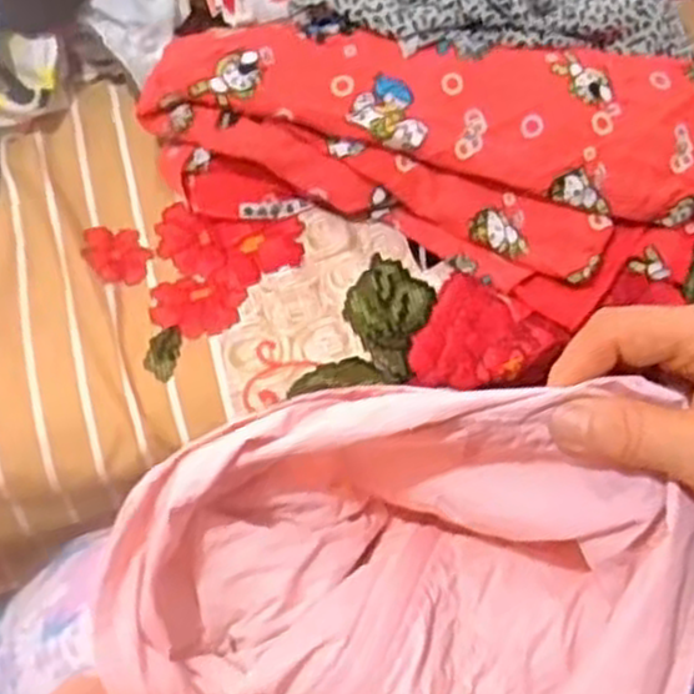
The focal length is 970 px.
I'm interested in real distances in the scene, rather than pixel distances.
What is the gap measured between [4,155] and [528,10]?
1.055 feet

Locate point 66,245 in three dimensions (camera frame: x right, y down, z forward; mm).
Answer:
(-159, -58, 551)

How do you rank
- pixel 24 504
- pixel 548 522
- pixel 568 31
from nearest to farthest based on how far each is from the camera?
1. pixel 548 522
2. pixel 24 504
3. pixel 568 31

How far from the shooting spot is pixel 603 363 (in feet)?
1.115

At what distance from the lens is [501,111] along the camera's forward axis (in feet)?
1.811

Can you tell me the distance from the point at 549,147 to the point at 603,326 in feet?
0.774

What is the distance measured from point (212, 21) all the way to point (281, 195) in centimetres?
12.1

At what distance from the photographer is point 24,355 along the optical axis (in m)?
0.526

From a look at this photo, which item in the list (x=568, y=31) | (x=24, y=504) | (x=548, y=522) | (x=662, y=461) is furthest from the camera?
(x=568, y=31)

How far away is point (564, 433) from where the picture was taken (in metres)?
0.347

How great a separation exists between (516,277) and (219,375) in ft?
0.582

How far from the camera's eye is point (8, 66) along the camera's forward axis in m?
0.562

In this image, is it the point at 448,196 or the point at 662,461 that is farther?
the point at 448,196

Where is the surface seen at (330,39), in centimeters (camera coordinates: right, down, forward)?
(-1.0, -17.8, 55.4)

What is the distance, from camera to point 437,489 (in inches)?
16.06

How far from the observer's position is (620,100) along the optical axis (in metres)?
0.556

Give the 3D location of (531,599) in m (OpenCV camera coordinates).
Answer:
(0.077, 0.106, 0.408)

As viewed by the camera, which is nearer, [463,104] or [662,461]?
[662,461]

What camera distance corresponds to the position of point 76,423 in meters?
0.516

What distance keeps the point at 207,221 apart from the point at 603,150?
23.2 cm

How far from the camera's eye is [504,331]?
21.63 inches

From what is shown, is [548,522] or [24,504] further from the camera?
[24,504]

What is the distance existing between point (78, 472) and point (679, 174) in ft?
1.223
